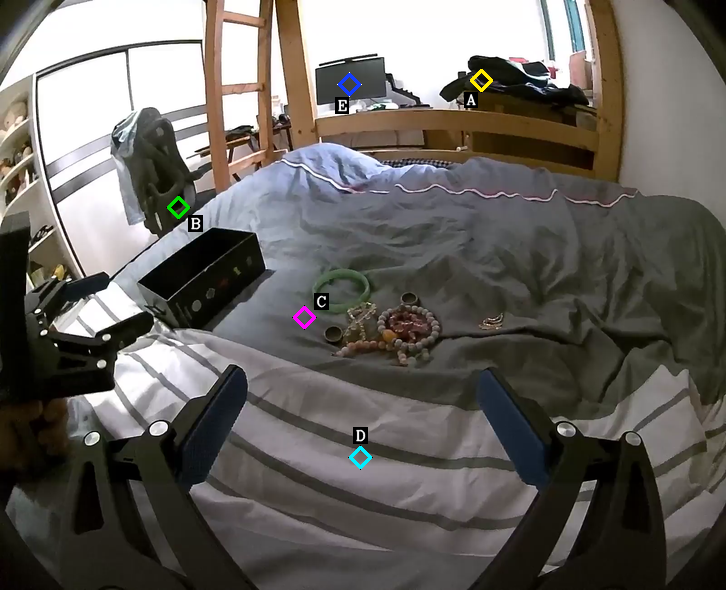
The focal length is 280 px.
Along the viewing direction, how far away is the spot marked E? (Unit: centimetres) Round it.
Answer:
158cm
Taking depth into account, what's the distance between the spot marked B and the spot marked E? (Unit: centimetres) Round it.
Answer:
141cm
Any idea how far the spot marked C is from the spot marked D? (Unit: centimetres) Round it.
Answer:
18cm
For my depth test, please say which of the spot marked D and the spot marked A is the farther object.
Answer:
the spot marked A
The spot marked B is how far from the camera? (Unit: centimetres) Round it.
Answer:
128cm
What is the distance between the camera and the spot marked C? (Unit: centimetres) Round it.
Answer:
33cm
